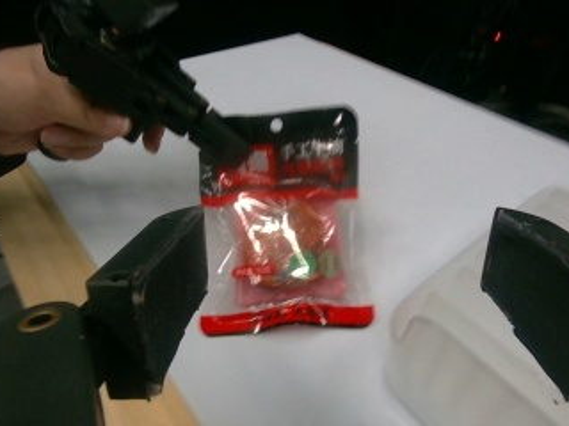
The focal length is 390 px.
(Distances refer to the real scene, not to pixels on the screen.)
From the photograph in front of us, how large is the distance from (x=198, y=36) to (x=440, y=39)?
106.0 centimetres

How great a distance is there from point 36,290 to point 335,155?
0.243 meters

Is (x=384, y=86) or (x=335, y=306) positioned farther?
(x=384, y=86)

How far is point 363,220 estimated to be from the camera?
1.116 feet

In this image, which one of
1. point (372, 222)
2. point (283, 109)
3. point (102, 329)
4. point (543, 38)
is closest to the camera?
point (102, 329)

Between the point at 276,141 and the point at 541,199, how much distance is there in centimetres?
20.5

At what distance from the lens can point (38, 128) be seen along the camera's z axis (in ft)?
0.878

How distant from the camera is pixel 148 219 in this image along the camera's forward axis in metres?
0.339

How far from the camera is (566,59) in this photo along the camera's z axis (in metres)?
1.758

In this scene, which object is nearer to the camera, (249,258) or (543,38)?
(249,258)

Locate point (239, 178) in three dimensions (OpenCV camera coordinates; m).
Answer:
(-0.032, -0.025, 0.280)

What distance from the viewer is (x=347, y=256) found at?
0.291 m

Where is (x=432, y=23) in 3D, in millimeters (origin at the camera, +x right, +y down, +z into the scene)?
(608, -776, 1541)

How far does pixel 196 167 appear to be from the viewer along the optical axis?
39.7cm

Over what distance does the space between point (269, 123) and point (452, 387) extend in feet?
0.625

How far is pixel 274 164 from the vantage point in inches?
10.75

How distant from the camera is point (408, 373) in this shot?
0.192 metres

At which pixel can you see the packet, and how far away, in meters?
(287,233), 0.275 meters
